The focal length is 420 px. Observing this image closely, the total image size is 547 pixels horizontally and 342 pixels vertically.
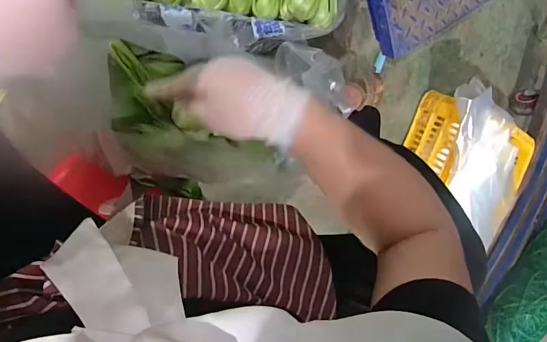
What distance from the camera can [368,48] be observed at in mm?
850

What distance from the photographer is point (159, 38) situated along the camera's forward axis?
374 millimetres

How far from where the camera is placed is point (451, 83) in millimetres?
1058

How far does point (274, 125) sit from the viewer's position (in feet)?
1.247

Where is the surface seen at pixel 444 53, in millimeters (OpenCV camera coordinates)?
(445, -260, 976)

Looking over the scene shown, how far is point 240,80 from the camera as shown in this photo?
0.387m

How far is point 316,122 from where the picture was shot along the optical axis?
0.385 meters

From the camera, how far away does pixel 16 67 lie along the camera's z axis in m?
0.174

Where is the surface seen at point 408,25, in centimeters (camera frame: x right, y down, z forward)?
(28.4, -26.7, 78.4)

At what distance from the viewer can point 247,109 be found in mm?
377

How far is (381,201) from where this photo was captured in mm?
394
